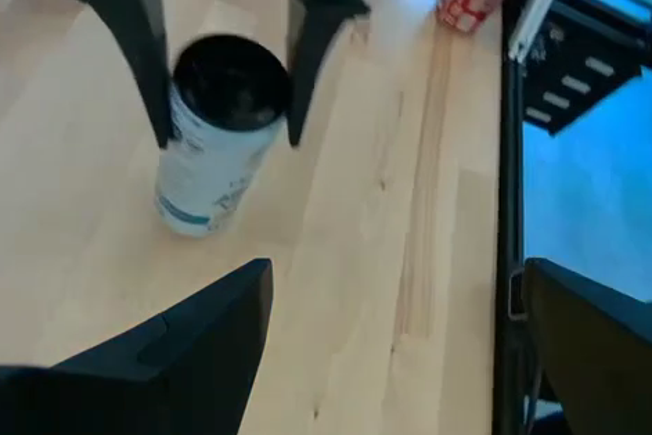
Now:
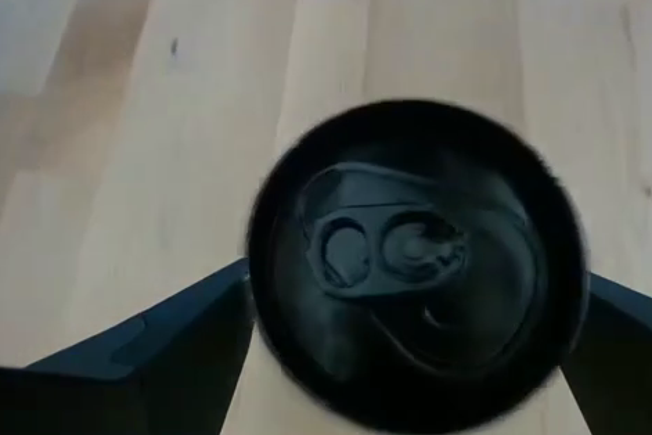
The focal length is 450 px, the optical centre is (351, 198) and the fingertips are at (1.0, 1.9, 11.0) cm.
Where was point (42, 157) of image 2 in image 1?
out of view
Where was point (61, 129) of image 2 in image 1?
[9, 41]
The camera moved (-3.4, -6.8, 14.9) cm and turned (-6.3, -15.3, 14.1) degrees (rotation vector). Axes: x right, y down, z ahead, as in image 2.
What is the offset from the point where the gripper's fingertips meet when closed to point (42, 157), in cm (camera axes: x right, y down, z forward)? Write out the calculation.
Same point in image 1: out of view, so can't triangulate
Depth ≈ 24.2 cm
Right of the camera ≈ -16.9 cm
Down from the camera ≈ -2.3 cm
From the fingertips = (right, down, depth) − fingertips = (-16.9, -2.3, 24.2) − (1.0, 1.9, 11.0) = (-17.9, -4.2, 13.2) cm
Between the fingers? no
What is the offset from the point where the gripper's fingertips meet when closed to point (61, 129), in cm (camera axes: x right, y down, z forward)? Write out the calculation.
Same point in image 1: (9, 41)
Lens distortion: small
Without the rotation = (9, 41) rotated by (6.3, 15.3, -14.1) degrees = (133, 78)
Parallax in x = 133 − 61 = 72 px
Pixels from centre = 133 − 351 = -218 px
Depth = (focal length × move right − pixels from centre × move ahead) ÷ parallax = (450 × (-3.4) − (-218) × 14.9) ÷ 72 = (-1530 − (-3248.2)) ÷ 72 = 1718.2 ÷ 72 = 23.9 cm
Right of the camera ≈ -15.6 cm
Down from the camera ≈ -3.7 cm
From the fingertips = (right, down, depth) − fingertips = (-15.6, -3.7, 23.9) − (1.0, 1.9, 11.0) = (-16.6, -5.6, 12.9) cm
Between the fingers? no
